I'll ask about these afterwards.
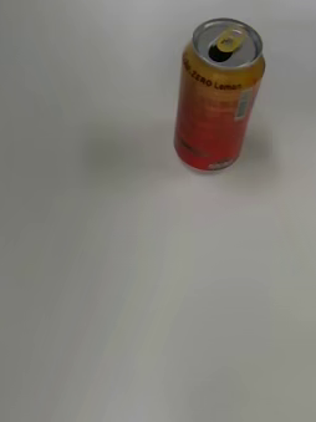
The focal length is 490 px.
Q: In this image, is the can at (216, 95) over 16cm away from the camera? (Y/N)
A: Y
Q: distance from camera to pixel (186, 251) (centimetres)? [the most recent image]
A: 42.6cm
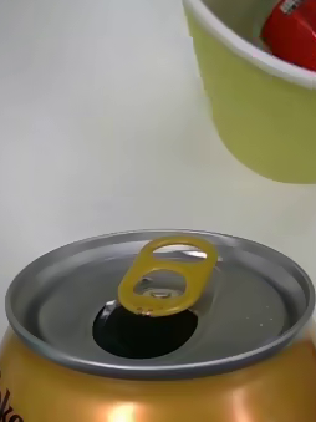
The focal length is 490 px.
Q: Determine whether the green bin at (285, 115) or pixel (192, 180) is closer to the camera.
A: The green bin at (285, 115)
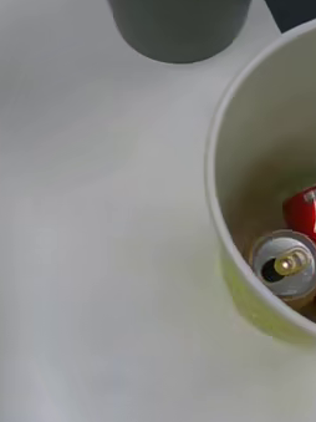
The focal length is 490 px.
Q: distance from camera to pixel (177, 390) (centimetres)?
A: 45.4cm
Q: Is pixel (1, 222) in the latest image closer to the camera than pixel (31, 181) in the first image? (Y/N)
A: N
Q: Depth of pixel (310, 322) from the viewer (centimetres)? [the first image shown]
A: 39.8cm
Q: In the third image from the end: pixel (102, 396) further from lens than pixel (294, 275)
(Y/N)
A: N
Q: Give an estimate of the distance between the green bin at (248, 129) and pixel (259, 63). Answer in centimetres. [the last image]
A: 6.0cm
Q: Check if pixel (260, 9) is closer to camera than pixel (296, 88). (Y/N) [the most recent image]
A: N
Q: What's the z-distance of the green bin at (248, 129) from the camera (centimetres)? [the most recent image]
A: 35.1cm
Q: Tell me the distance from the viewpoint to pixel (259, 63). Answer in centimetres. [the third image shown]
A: 29.9cm
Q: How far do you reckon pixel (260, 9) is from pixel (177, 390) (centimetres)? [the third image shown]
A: 44.2cm
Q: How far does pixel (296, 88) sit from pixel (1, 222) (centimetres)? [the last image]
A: 32.8cm
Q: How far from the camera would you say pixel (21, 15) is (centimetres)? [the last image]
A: 61.9cm
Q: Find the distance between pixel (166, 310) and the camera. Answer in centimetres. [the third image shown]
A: 48.3cm
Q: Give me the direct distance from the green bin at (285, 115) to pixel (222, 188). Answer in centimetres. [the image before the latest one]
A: 18.2cm
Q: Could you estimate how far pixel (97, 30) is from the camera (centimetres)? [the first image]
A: 56.6cm
